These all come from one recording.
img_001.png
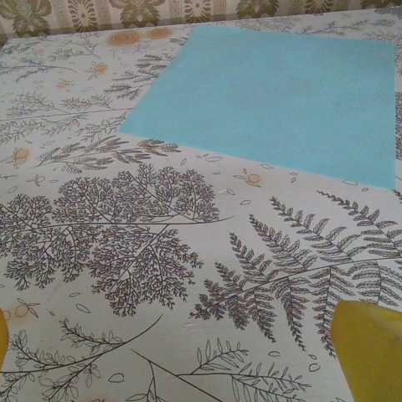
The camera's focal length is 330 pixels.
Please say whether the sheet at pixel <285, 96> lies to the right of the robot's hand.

yes

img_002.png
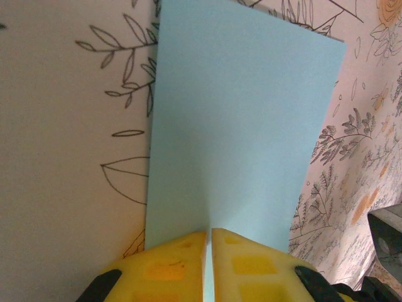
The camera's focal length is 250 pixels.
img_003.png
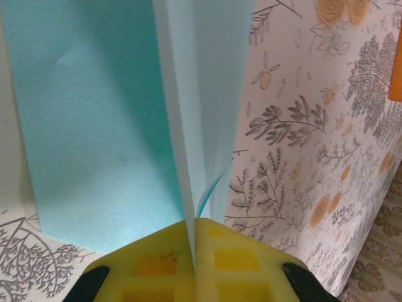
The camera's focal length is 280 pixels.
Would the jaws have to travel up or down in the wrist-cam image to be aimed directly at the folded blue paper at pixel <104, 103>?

up

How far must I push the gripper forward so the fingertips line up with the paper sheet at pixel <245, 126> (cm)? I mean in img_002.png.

1 cm

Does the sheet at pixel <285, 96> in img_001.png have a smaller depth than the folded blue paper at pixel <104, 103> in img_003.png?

no

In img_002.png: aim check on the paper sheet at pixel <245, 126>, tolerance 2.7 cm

no

